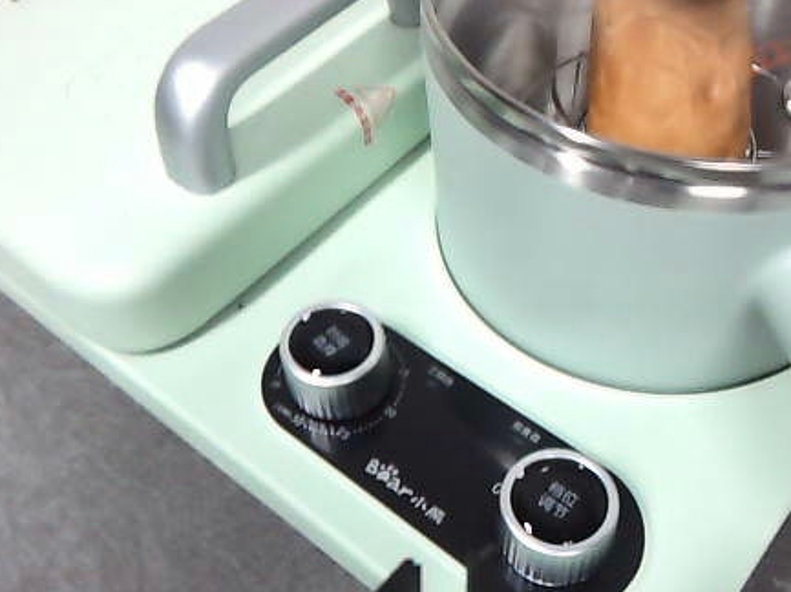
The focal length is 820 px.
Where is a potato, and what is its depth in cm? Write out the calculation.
Position in the image: (673, 55)
Opposite edges: (593, 49), (752, 61)
Size in pixels = sqrt((752 - 593)^2 + (61 - 49)^2) = 159 px
Real size: about 4.6 cm
Depth = focal length * real size / size in pixels = 820 * 4.6 / 159 = 23.7 cm
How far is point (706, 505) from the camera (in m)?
0.243
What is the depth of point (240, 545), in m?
0.300
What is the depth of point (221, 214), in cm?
26.9
